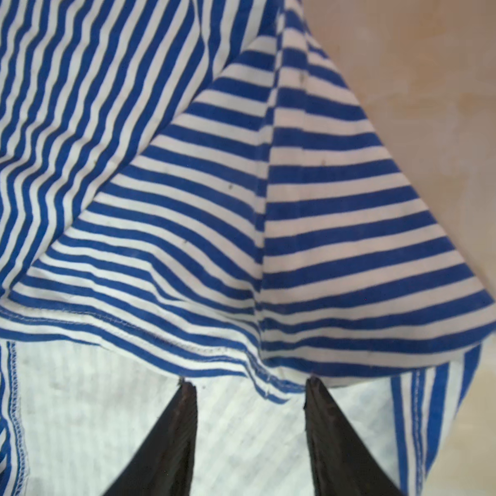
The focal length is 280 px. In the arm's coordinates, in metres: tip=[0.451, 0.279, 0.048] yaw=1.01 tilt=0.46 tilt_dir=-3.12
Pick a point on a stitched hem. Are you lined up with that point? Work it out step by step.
Stitched hem: pixel (129, 330)
Where the gripper would land: (269, 361)
Gap right in the picture ≈ -0.069 m
Gap up in the picture ≈ 0.005 m
Picture right, in the arm's axes = (cos(yaw), sin(yaw)) = (cos(1.01), sin(1.01)) = (0.532, 0.847)
Picture up, in the arm's axes = (-sin(yaw), cos(yaw)) = (-0.847, 0.532)
Move = gap right * picture right + gap up * picture up = -0.069 * (0.532, 0.847) + 0.005 * (-0.847, 0.532) = (-0.041, -0.056) m
New position = tip + move = (0.451, 0.279) + (-0.041, -0.056) = (0.410, 0.223) m
Distance to move = sqrt((-0.041)^2 + (-0.056)^2) = 0.069 m
Lined up (within 0.02 m)? 0.069 >= 0.02, so no
